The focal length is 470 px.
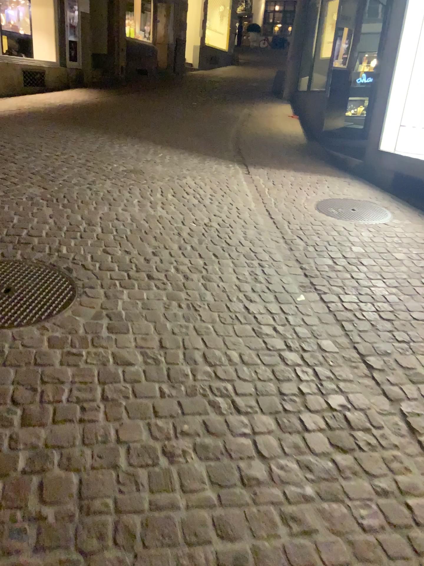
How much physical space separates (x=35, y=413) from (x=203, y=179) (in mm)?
3440

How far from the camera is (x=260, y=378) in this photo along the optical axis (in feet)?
6.92

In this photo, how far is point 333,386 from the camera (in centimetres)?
213

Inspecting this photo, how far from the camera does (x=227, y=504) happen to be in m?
1.50

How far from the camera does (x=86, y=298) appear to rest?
2.45 m

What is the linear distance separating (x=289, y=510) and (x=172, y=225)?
2.40 meters

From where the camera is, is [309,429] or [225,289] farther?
[225,289]

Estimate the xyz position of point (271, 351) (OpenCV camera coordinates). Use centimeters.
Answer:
(30, 37, 231)

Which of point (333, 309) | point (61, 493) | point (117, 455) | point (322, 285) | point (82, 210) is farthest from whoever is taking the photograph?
point (82, 210)

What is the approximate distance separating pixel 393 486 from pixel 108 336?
133 cm

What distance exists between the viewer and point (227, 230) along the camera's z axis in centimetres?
368

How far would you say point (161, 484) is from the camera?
1524 millimetres

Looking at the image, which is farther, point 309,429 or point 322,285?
point 322,285

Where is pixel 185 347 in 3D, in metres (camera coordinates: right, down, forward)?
(-0.12, 0.33, 2.22)

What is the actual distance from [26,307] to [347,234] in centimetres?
261

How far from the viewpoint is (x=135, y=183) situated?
425 cm

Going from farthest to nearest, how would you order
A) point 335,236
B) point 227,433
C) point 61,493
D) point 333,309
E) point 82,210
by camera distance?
point 335,236 > point 82,210 > point 333,309 > point 227,433 > point 61,493

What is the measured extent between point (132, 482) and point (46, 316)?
3.38 ft

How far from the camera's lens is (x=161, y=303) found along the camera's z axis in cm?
254

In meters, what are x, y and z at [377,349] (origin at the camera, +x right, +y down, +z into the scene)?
(0.87, 0.38, 2.45)

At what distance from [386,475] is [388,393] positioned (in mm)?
507

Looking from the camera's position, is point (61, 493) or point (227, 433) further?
point (227, 433)

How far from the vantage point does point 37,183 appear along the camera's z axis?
385 centimetres
